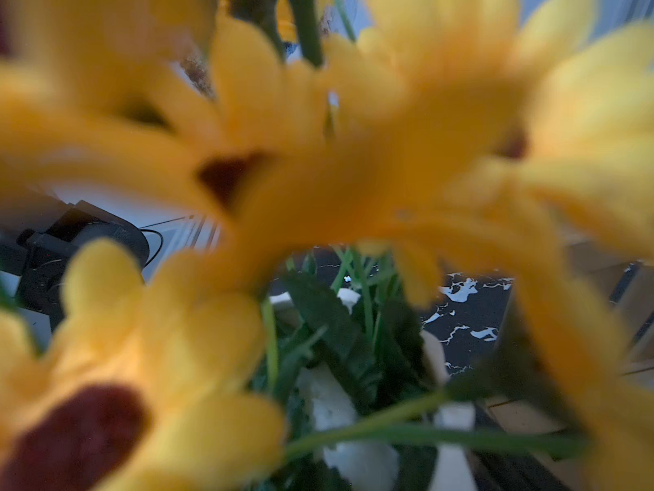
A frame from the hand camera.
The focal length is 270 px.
* **more remote of the spot at pixel column 260, row 472 and the spot at pixel column 20, row 225:** spot at pixel column 20, row 225
* **the spot at pixel column 284, row 470 depth (from camera) (meters):** 0.063
* **distance from camera to the spot at pixel column 295, row 393 (meters):** 0.091
* **camera-to-spot at pixel column 449, row 306 distance (meters):** 0.277
* **distance camera to the spot at pixel column 623, row 251 (meters):** 0.069
* **the spot at pixel column 184, row 210 camera range (meters):** 0.069
